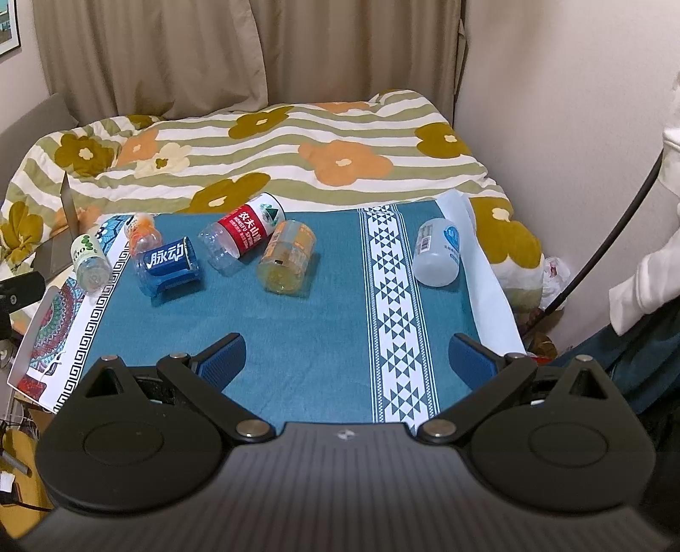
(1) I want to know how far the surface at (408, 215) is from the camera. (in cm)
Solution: 51.4
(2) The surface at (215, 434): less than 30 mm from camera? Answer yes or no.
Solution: No.
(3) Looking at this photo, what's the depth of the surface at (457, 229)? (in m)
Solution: 0.411
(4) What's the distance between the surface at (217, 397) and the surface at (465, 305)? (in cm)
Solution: 37.1
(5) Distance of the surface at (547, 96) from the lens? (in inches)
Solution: 26.9
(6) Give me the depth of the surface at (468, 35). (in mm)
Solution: 1030
